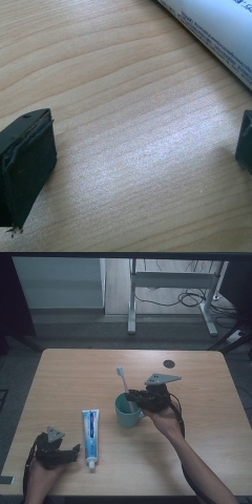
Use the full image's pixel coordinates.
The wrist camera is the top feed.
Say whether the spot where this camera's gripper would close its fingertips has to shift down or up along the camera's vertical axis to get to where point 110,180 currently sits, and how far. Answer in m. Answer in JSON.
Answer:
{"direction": "down", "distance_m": 0.028}

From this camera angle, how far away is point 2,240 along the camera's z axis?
0.297ft

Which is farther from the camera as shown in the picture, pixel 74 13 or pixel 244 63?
pixel 74 13

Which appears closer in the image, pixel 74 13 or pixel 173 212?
pixel 173 212

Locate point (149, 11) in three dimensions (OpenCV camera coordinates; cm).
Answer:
(1.5, -7.1, 14.2)

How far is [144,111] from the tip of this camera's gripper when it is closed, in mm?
6

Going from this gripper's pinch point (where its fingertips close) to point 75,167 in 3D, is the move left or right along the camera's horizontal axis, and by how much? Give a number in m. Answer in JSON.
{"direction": "left", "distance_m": 0.030}

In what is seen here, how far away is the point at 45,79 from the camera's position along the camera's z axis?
4.78 inches

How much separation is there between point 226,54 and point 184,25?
1.31 inches

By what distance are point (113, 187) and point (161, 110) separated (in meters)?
0.04

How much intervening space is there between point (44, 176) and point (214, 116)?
83 millimetres

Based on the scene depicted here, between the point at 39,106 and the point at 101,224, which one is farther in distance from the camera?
the point at 39,106

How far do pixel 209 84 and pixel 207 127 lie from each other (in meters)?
0.03

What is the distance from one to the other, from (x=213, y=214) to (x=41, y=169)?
7.1cm

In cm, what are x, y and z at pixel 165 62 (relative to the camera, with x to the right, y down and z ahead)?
(2.2, -3.5, 12.6)

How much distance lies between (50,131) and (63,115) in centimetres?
2.4

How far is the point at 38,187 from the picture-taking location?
0.08m

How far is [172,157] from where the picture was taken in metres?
0.10

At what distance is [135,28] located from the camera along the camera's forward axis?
0.446ft

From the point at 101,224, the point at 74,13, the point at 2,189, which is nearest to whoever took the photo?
the point at 2,189

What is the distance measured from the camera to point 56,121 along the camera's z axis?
11.2 cm

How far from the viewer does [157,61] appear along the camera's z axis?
0.13 meters

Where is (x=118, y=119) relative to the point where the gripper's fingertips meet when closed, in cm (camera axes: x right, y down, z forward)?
(-1.2, 0.1, 0.4)

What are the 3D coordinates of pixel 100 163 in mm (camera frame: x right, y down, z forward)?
(-12, 17, 103)

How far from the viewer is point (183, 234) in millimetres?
91

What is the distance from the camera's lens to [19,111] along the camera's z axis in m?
0.11

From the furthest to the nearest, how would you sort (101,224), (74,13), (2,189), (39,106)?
(74,13), (39,106), (101,224), (2,189)
